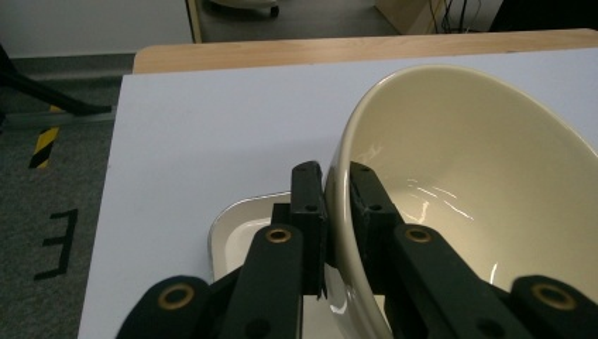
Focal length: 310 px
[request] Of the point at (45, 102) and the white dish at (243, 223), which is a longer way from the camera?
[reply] the point at (45, 102)
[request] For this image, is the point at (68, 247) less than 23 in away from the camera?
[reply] nope
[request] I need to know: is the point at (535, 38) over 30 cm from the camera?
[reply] yep
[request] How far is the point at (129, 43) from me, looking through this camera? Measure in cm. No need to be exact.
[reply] about 122 cm
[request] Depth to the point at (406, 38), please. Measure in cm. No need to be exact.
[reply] about 47 cm
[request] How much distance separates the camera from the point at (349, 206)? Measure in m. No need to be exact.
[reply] about 0.09 m
